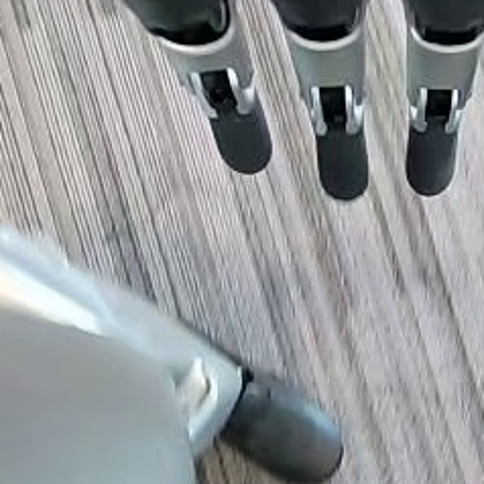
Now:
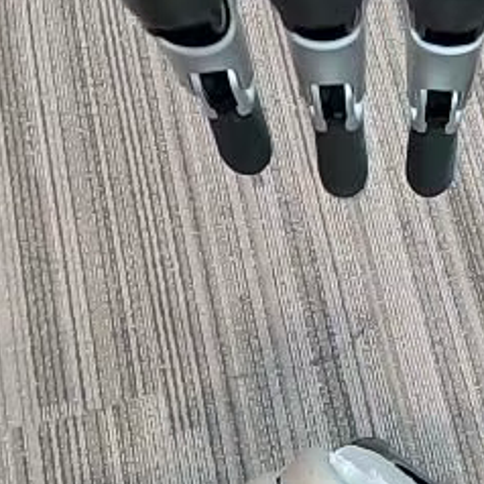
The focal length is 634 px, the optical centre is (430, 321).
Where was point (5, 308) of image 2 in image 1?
out of view
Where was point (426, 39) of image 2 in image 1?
on the gripper
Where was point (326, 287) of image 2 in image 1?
[113, 153]
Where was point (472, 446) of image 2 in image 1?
[285, 323]
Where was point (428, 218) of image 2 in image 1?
hidden
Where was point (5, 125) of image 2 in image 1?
out of view
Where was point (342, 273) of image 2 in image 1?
[132, 137]
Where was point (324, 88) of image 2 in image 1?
on the gripper
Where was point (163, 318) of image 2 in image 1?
out of view
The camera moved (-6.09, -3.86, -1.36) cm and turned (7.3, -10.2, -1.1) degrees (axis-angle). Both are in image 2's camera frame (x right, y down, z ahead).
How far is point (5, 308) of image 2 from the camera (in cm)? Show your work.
Match in image 1: out of view, so can't triangulate
Depth by eye: about 55.2 cm
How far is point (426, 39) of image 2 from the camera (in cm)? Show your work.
Match in image 1: it moves with the camera, so can't triangulate
Depth by eye: about 14.8 cm
